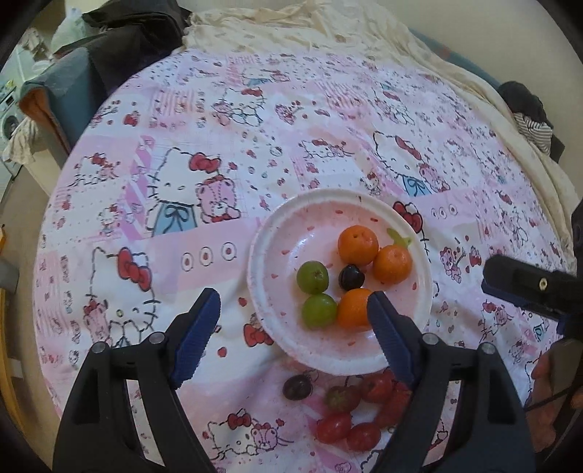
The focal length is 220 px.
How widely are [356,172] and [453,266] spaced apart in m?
0.187

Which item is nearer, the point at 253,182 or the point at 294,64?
the point at 253,182

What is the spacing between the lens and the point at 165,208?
21.5cm

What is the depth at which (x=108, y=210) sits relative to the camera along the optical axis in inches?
7.34

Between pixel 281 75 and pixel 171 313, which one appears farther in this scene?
pixel 281 75

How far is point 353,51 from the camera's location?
68.0cm

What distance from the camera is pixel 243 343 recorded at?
0.573ft

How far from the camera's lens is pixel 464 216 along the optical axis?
27.2 centimetres

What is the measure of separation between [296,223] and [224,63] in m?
0.544

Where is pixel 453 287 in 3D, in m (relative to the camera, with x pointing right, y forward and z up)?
(0.205, 0.227, -0.069)

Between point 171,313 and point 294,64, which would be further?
point 294,64

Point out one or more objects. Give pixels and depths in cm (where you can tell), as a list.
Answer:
- dark grape (297,387): 15.7 cm
- cream sheet (291,32)
- white plate (262,250): 21.0 cm
- pink printed cloth (182,226): 21.1 cm

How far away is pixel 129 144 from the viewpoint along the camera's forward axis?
23.1cm

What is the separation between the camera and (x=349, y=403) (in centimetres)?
14.8

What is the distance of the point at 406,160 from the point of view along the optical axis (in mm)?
314

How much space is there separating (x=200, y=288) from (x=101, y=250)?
0.119 metres

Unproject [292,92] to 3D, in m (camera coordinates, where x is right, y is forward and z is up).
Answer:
(-0.002, 0.374, 0.273)

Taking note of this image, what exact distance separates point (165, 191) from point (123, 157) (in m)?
0.092
